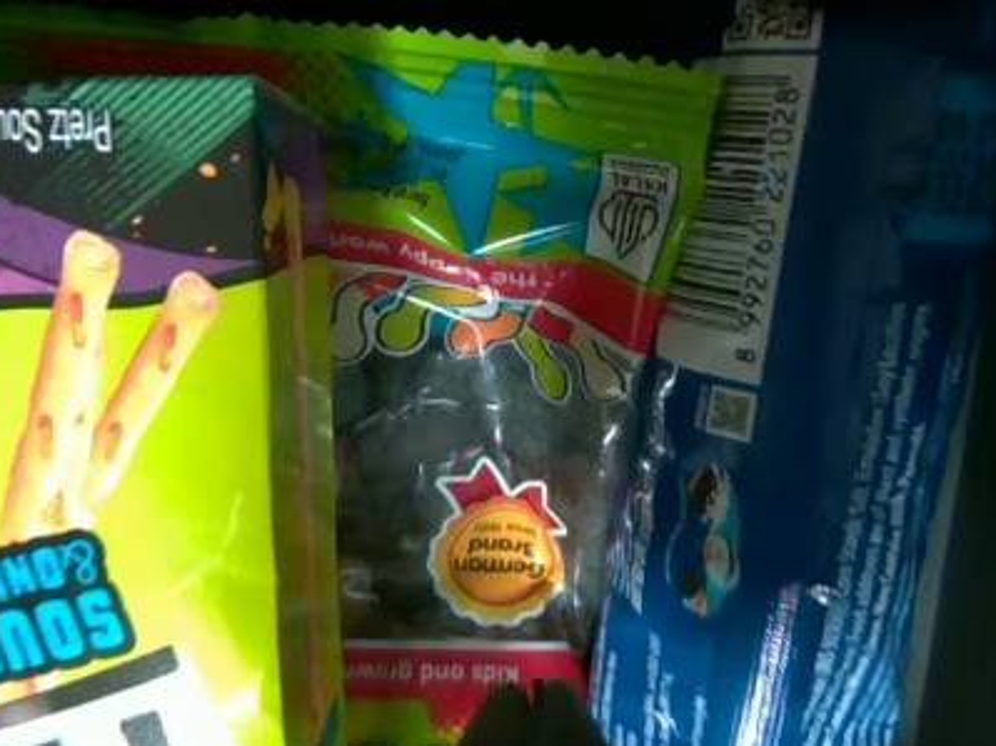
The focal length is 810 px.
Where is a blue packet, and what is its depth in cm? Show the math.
Location: (817, 328)
Opposite edges: (642, 407), (945, 470)
Apparent size = √((945 − 642)² + (470 − 407)²) = 309 px
Physical size ≈ 3.9 cm
Depth = focal length × physical size ÷ apparent size = 810 × 3.9 ÷ 309 = 10.2 cm
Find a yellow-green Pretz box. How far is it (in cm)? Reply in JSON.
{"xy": [36, 669], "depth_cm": 9.1}
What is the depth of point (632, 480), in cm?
11.5
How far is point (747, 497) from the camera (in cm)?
10.1
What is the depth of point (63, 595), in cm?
8.9
